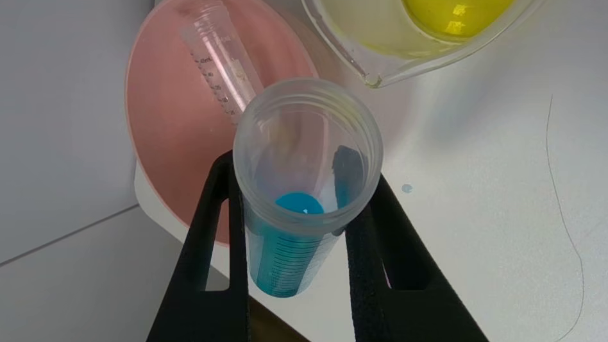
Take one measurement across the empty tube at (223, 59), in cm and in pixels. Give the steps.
Actual size ≈ 2.9 cm
Edges: (200, 71), (245, 49)
Apparent size = √((245 - 200)² + (71 - 49)²) = 50 px
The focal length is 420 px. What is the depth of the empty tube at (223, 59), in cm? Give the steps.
Distance = focal length × actual size / apparent size = 420 × 2.9 / 50 = 24.4 cm
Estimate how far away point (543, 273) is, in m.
0.227
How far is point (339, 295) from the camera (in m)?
0.317
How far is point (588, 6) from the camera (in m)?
0.185
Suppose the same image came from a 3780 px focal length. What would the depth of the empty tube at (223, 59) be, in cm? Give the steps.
Distance = focal length × actual size / apparent size = 3780 × 2.9 / 50 = 219.2 cm
